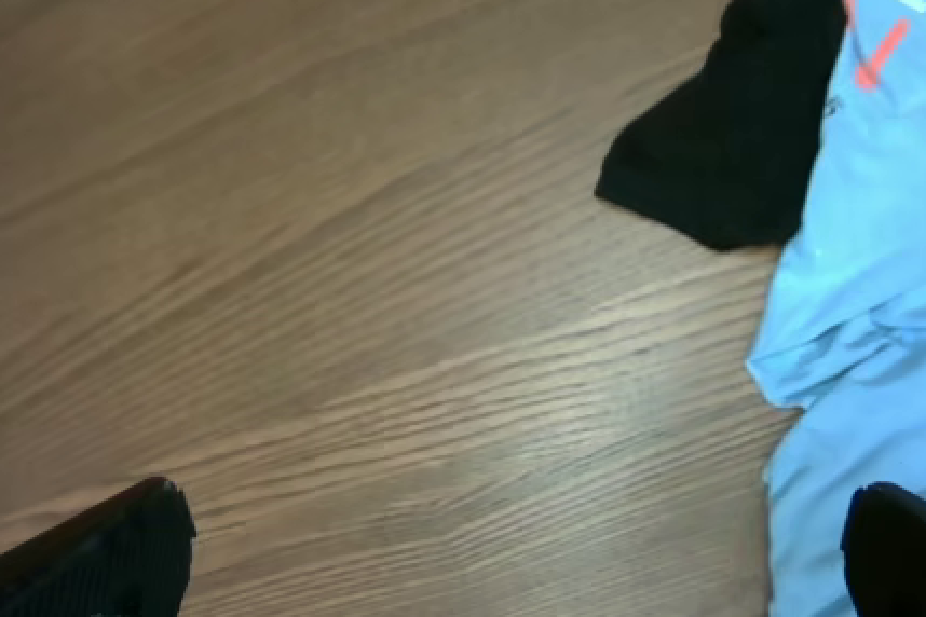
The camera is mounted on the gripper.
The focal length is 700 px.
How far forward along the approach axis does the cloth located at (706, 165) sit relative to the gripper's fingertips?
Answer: Roughly 0.292 meters
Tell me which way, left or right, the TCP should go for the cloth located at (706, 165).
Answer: Right
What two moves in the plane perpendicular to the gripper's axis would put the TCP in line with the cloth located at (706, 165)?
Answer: Right by 0.100 meters, down by 0.037 meters
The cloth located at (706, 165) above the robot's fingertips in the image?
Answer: Yes
